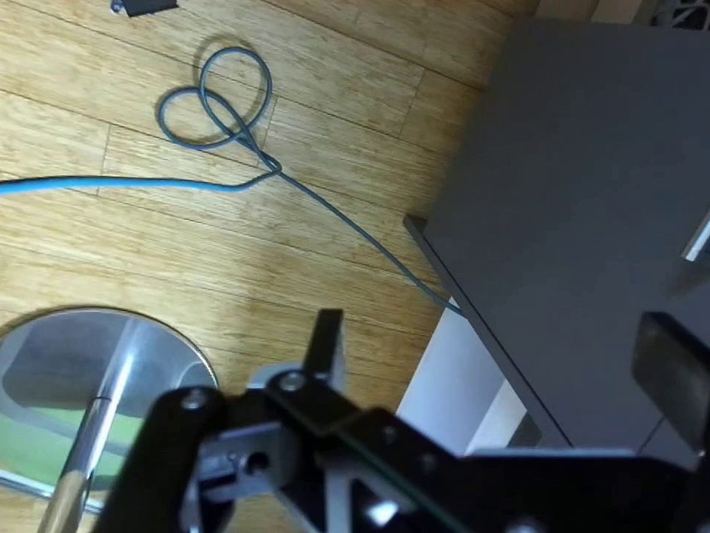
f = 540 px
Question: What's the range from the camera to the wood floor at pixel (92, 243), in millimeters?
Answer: 1047 mm.

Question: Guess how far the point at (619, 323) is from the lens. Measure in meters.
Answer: 0.495 m.

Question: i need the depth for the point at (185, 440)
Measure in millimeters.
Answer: 97 mm.

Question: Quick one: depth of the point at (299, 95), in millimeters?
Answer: 991 mm.

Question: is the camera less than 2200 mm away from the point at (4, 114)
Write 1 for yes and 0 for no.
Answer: 1

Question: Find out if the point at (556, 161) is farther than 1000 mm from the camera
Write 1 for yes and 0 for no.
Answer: 0

